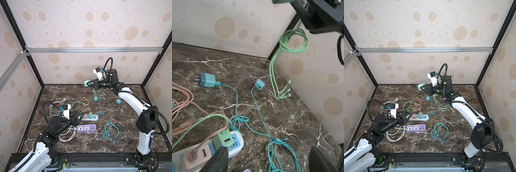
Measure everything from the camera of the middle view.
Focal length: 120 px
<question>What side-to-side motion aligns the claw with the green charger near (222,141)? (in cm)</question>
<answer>8.9 to the left</answer>
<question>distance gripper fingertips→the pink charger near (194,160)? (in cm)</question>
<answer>17.1</answer>
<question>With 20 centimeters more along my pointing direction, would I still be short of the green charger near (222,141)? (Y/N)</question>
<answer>N</answer>
